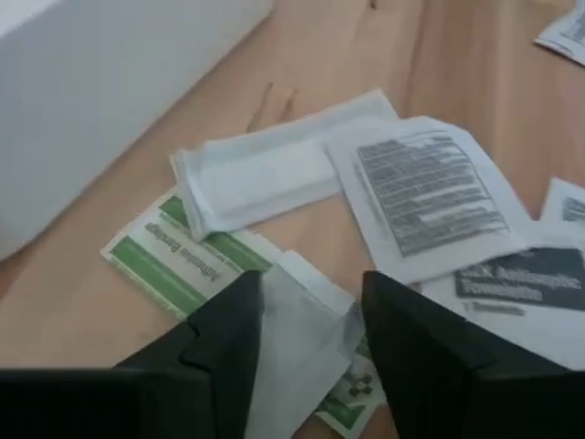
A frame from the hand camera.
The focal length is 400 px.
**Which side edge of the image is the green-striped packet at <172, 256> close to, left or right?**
left

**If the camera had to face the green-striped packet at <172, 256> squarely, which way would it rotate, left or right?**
left

